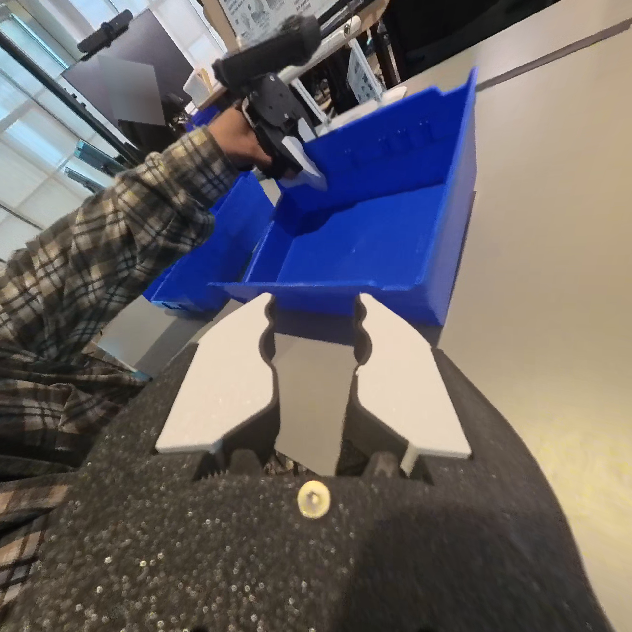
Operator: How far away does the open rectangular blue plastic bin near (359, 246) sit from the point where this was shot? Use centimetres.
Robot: About 35.8 centimetres.
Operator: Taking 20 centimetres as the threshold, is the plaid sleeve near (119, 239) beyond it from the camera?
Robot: Yes.
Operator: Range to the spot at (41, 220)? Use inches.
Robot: About 152.1 inches.
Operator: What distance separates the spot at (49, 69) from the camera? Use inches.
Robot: About 151.1 inches.
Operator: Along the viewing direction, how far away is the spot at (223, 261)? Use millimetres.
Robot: About 496 millimetres.
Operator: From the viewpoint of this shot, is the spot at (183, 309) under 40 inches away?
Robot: Yes.
